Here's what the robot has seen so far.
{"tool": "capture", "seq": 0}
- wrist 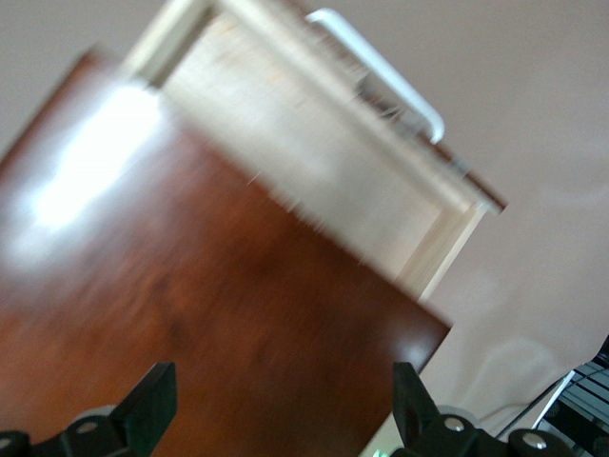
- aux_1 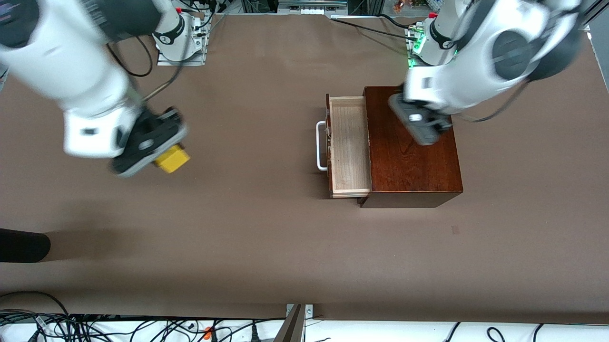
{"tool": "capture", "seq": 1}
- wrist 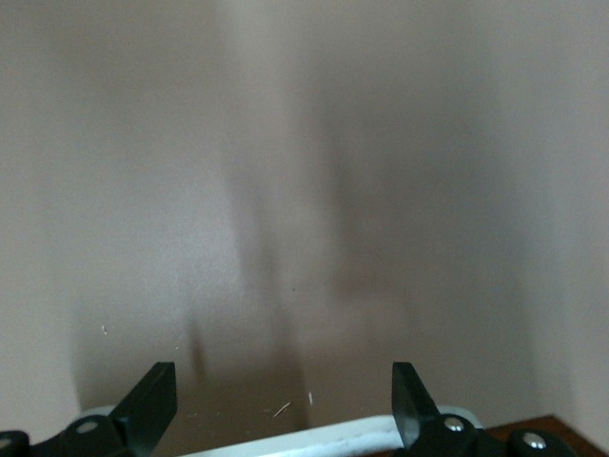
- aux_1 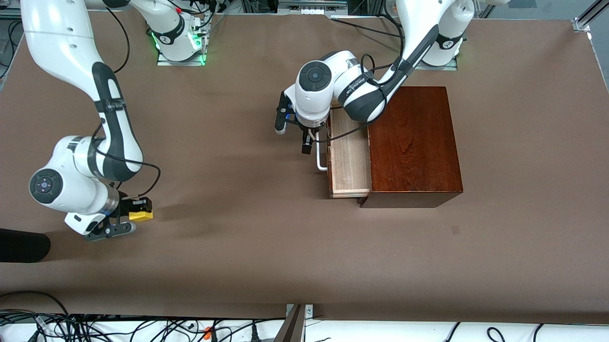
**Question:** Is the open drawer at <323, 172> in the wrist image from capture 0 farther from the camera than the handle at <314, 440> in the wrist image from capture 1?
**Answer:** yes

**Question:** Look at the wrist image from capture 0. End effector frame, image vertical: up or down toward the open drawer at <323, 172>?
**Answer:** up

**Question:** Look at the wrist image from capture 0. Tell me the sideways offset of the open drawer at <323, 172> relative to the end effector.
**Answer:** 2.6 cm right

